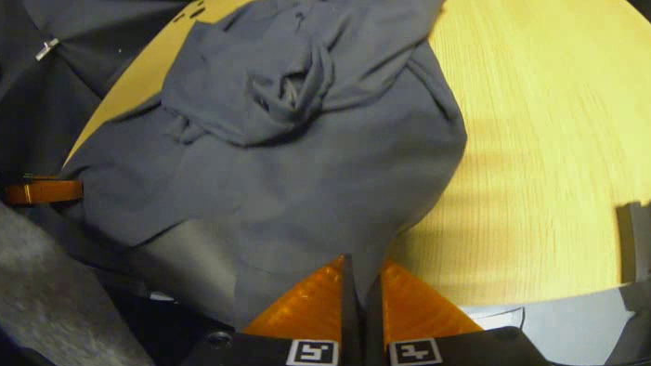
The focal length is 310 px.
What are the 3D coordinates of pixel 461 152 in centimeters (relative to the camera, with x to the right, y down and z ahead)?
(10.9, -2.5, 22.0)

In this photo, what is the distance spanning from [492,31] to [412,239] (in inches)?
12.03

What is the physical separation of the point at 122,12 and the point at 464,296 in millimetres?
1064

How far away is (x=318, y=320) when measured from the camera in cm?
9.6

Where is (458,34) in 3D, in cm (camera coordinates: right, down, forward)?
(16.3, -20.2, 29.6)

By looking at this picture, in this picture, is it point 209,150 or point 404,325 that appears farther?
point 209,150

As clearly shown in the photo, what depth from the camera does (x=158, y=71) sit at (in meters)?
0.52

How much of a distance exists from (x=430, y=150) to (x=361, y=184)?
63 millimetres

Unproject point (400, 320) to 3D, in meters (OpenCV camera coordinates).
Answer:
(0.024, 0.056, 0.092)

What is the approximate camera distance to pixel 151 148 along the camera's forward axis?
0.33 m

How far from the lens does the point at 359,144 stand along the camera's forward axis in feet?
0.80

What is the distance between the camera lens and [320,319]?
9.7cm

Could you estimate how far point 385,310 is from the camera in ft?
0.33

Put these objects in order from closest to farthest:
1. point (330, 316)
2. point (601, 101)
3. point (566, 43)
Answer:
point (330, 316), point (601, 101), point (566, 43)

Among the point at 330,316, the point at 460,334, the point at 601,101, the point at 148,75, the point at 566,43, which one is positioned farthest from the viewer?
the point at 148,75

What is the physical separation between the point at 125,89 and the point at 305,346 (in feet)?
2.28

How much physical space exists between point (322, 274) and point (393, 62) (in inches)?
9.44

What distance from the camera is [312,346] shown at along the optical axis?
0.07 meters

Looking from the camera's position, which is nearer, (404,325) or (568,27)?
(404,325)

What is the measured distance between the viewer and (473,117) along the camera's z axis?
0.775ft

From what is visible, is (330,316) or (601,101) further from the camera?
(601,101)

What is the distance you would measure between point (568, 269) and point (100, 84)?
49.86 inches

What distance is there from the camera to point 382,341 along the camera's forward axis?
8.2 centimetres
